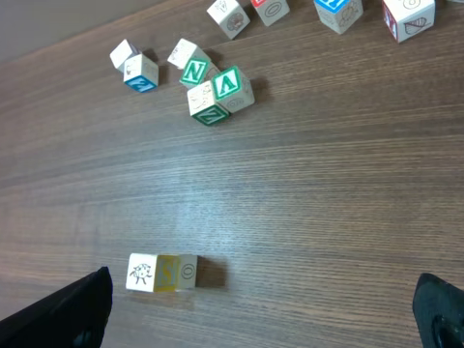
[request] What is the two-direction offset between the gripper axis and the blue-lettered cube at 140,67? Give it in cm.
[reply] left by 14.8, then up by 3.2
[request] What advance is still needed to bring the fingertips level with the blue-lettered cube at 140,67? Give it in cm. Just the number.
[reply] 32.0
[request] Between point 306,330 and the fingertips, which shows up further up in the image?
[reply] the fingertips
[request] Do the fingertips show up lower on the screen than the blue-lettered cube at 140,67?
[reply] yes
